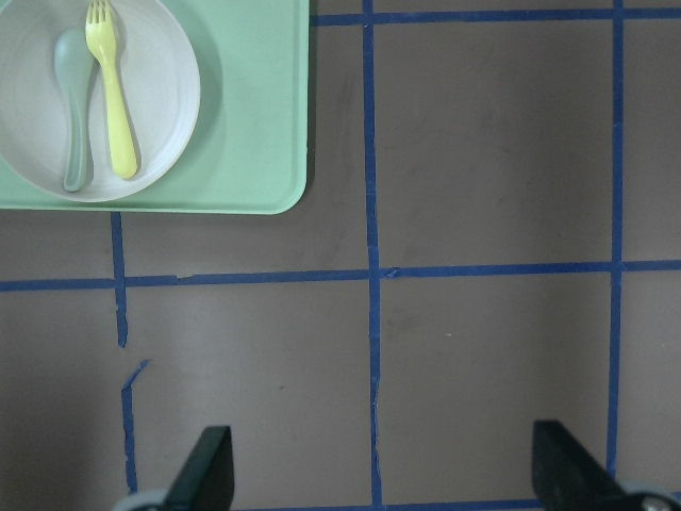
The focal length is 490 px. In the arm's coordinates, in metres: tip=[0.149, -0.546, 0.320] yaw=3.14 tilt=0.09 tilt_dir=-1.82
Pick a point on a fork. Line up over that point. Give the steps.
Fork: at (100, 34)
Where the gripper would land: (350, 312)
Error right in the picture ≈ -0.217 m
Error up in the picture ≈ 0.258 m
Picture right, in the arm's axes = (cos(yaw), sin(yaw)) = (cos(3.14), sin(3.14)) = (-1.000, 0.002)
Picture up, in the arm's axes = (-sin(yaw), cos(yaw)) = (-0.002, -1.000)
Move = error right · picture right + error up · picture up = -0.217 · (-1.000, 0.002) + 0.258 · (-0.002, -1.000) = (0.216, -0.258) m
New position = tip + move = (0.149, -0.546) + (0.216, -0.258) = (0.365, -0.804) m
Distance to move = √(0.216² + (-0.258)²) = 0.336 m
Lined up already (within 0.02 m)? 0.336 ≥ 0.02, so no
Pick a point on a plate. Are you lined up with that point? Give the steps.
Plate: at (156, 59)
Where the gripper would land: (350, 312)
Error right in the picture ≈ -0.173 m
Error up in the picture ≈ 0.241 m
Picture right, in the arm's axes = (cos(yaw), sin(yaw)) = (cos(3.14), sin(3.14)) = (-1.000, 0.002)
Picture up, in the arm's axes = (-sin(yaw), cos(yaw)) = (-0.002, -1.000)
Move = error right · picture right + error up · picture up = -0.173 · (-1.000, 0.002) + 0.241 · (-0.002, -1.000) = (0.173, -0.241) m
New position = tip + move = (0.149, -0.546) + (0.173, -0.241) = (0.322, -0.787) m
Distance to move = √(0.173² + (-0.241)²) = 0.297 m
Lined up (within 0.02 m)? 0.297 ≥ 0.02, so no
